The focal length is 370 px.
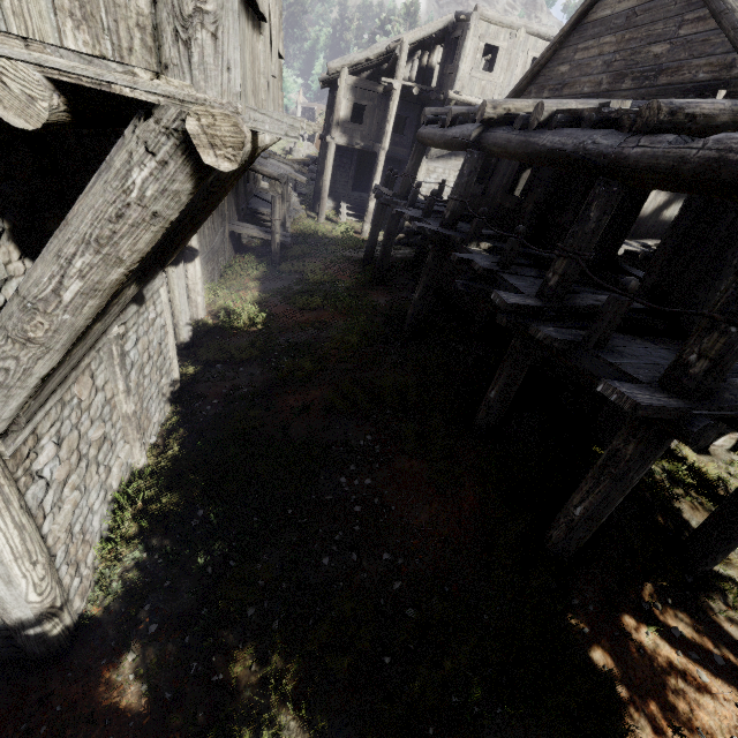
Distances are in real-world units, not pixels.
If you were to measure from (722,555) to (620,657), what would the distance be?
2273 millimetres

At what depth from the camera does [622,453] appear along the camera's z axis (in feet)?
13.7

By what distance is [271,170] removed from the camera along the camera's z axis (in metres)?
14.7

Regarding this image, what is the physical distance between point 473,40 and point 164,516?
2080 centimetres

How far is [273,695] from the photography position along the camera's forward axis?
409 cm

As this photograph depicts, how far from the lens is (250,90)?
9.79 feet

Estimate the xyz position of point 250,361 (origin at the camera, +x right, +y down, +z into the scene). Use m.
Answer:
(-3.14, -0.20, 9.80)

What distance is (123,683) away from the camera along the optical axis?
4309 millimetres

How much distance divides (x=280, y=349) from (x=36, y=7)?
8.28m

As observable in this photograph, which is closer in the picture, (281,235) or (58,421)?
(58,421)

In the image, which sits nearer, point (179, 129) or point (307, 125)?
point (179, 129)

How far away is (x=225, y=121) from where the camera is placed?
197 cm

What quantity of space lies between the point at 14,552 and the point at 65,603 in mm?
1389

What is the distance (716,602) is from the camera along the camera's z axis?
17.6ft

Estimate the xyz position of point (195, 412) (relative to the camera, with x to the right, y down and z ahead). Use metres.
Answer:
(-3.80, 0.95, 8.07)

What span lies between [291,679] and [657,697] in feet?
13.9

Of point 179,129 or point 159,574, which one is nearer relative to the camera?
point 179,129

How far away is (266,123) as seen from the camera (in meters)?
2.24

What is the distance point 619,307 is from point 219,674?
21.2ft

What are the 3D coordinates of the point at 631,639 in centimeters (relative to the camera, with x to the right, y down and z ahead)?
(327, 337, 459)

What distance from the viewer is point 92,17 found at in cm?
186

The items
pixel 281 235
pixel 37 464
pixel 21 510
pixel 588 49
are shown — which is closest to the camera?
pixel 21 510

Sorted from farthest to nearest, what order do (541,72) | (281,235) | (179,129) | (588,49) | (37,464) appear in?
1. (281,235)
2. (541,72)
3. (588,49)
4. (37,464)
5. (179,129)
